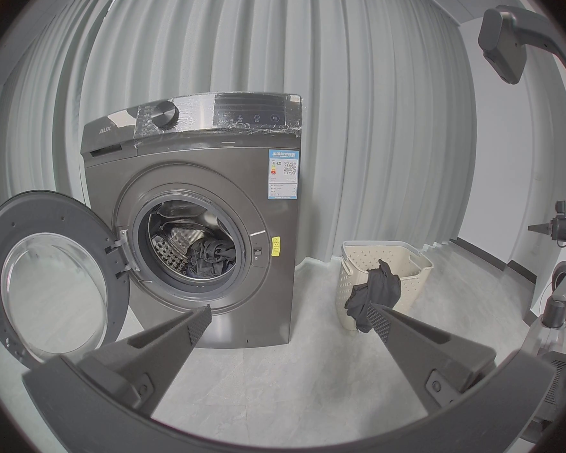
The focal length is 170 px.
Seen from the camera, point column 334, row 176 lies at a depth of 98.1 cm.
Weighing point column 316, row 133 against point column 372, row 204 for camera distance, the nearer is point column 316, row 133.
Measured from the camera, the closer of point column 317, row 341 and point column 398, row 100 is point column 317, row 341.
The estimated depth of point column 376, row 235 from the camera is 121.5 cm.
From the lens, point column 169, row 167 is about 32.2 cm away.
